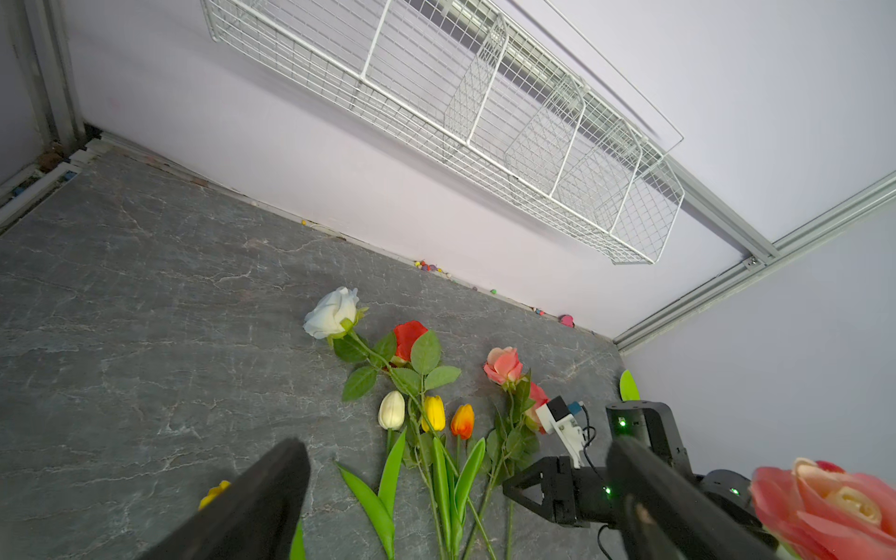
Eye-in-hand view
Estimate the left/right move needed to align the gripper with the orange tulip located at (465, 418). Give it in meters.

Roughly 0.020 metres right for the orange tulip located at (465, 418).

How far does the hand have to reach forward to get level with the yellow tulip located at (434, 407)? Give it in meters.

Approx. 0.258 metres.

Determine whether the red rose located at (409, 331) is within 0.6 metres of the end-effector fingertips.

Yes.

how much left or right till im lined up with the yellow tulip located at (434, 407)
Give it in meters.

For the yellow tulip located at (434, 407): 0.025 metres left.

Forward gap along the gripper's axis between gripper tips and the orange tulip located at (465, 418)? Give it in meters.

0.262 metres more.

